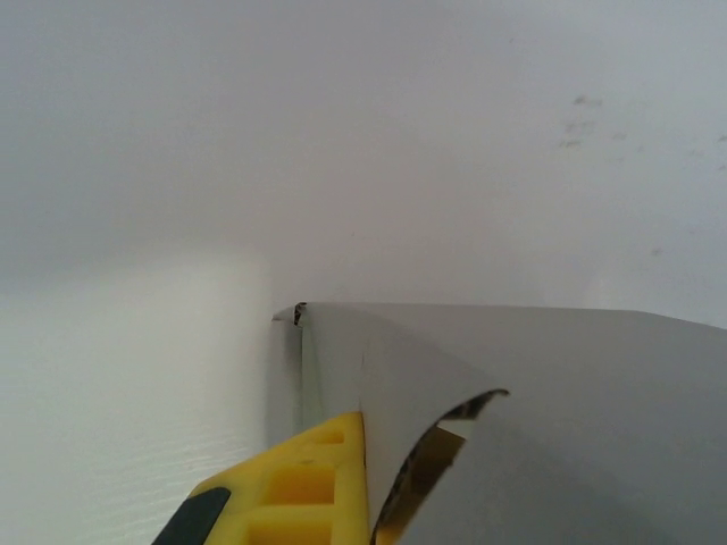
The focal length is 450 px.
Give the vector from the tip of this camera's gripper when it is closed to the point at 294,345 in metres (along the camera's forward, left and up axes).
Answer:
(0.090, 0.029, 0.005)

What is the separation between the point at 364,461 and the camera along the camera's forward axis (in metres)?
0.070

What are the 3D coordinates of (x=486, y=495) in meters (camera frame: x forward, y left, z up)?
(0.061, -0.018, -0.031)

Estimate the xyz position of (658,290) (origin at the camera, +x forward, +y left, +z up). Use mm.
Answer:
(258, -174, -10)

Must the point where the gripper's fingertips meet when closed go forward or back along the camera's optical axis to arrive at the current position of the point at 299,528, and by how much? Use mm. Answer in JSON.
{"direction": "back", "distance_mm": 35}

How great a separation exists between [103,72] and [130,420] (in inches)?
5.23

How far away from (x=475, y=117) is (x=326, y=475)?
20.5cm

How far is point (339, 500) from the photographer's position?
61mm

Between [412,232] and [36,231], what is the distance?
0.149 metres

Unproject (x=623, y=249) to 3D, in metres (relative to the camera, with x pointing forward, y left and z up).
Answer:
(0.252, -0.150, 0.013)

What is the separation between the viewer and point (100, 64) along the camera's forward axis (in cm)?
17.1

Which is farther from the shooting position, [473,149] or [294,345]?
[473,149]

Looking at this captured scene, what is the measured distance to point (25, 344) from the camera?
0.498ft

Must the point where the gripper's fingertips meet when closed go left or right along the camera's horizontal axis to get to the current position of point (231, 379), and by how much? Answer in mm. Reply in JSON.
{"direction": "left", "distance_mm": 52}

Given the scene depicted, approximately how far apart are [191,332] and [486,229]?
14.5 cm

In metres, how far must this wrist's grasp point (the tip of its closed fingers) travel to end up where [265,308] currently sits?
0.099

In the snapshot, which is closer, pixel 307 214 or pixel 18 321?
pixel 18 321

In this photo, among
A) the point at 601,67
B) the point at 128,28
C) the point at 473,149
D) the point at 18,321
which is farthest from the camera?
the point at 601,67

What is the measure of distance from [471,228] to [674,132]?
171mm

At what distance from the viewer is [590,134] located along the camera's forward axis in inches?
10.05

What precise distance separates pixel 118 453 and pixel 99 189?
3.81 inches

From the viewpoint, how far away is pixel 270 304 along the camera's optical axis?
0.182m

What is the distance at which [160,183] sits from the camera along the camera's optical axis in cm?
17.3

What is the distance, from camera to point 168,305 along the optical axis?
169 millimetres

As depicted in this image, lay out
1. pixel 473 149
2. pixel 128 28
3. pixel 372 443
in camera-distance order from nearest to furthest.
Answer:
pixel 372 443 < pixel 128 28 < pixel 473 149

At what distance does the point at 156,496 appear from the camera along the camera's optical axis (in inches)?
6.27

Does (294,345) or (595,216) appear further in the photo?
(595,216)
